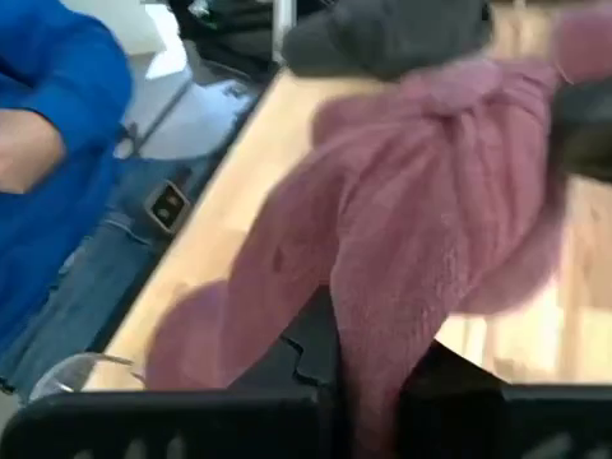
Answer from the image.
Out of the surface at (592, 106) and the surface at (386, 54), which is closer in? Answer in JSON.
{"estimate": "surface at (592, 106)"}
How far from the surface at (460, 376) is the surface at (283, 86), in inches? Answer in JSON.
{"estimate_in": 23.0}
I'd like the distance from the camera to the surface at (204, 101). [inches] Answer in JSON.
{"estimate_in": 103.6}
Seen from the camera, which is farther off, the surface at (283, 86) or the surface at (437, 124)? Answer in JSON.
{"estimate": "surface at (283, 86)"}
